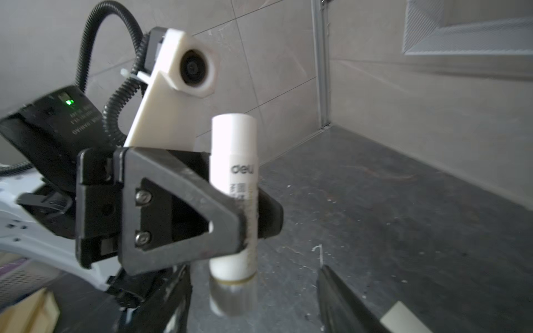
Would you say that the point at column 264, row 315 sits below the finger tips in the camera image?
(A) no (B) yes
(B)
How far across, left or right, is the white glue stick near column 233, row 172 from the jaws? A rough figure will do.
left 0.01 m
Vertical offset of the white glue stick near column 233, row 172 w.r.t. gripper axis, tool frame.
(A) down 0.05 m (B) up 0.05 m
(B)
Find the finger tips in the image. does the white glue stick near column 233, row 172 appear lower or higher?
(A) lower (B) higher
(B)
